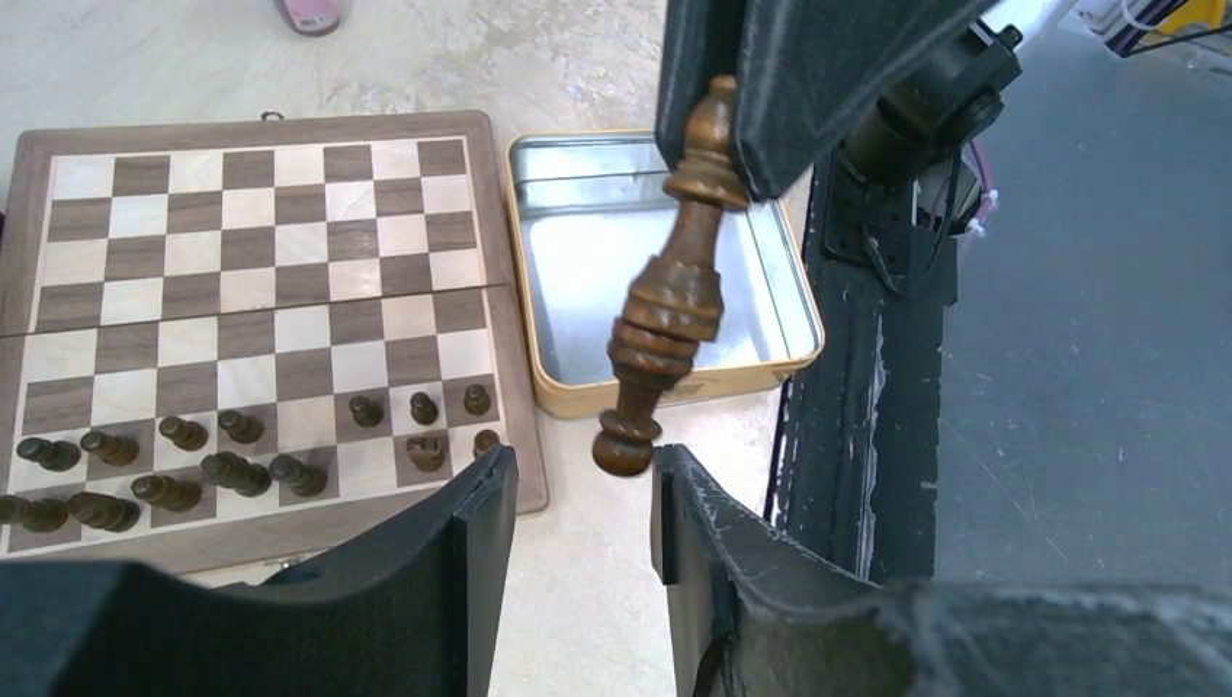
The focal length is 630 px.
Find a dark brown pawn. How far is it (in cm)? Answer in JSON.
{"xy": [109, 514], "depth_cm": 29.8}
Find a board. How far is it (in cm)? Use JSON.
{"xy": [259, 267], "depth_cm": 37.8}
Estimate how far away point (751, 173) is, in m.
0.096
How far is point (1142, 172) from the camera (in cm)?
57.0
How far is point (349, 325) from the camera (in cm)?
37.4
